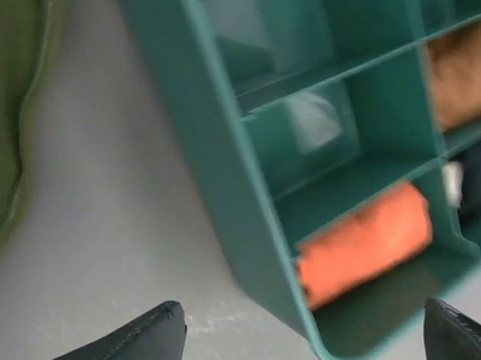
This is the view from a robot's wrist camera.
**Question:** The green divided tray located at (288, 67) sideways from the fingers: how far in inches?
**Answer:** left 0.3 inches

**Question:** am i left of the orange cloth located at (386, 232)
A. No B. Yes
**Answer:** B

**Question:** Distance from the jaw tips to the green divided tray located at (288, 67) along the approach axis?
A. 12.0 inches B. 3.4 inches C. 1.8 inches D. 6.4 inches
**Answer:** D

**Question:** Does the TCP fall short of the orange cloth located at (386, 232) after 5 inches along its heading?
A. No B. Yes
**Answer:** A

